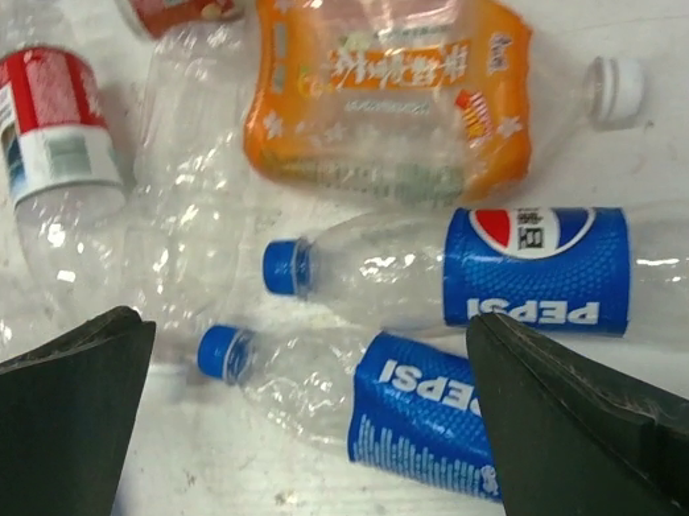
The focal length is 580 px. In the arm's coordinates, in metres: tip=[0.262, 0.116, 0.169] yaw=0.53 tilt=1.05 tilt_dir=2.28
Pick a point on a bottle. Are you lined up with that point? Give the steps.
Bottle: at (681, 273)
Going straight down, the gripper lands at: (393, 326)
Offset right in the image ≈ 0.121 m
Offset up in the image ≈ 0.020 m
Image right, in the arm's axes = (cos(yaw), sin(yaw)) = (cos(0.53), sin(0.53)) = (0.863, 0.506)
Image up, in the arm's axes = (-sin(yaw), cos(yaw)) = (-0.506, 0.863)
Move = offset right × image right + offset up × image up = 0.121 × (0.863, 0.506) + 0.020 × (-0.506, 0.863) = (0.094, 0.078) m
New position = tip + move = (0.262, 0.116) + (0.094, 0.078) = (0.356, 0.194) m
Length of the move = √(0.094² + 0.078²) = 0.122 m
Lined up (within 0.02 m)? 0.122 ≥ 0.02, so no
